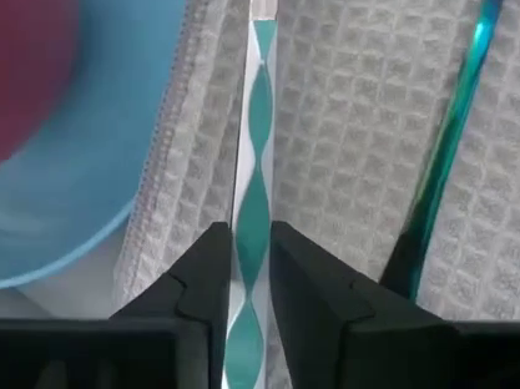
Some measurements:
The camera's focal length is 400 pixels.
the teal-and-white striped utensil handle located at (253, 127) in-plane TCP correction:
0.0 inches to the right, 1.1 inches up
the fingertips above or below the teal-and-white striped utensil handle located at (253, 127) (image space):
below
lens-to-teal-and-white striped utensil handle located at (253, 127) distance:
4.1 inches
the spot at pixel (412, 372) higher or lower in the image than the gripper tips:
lower
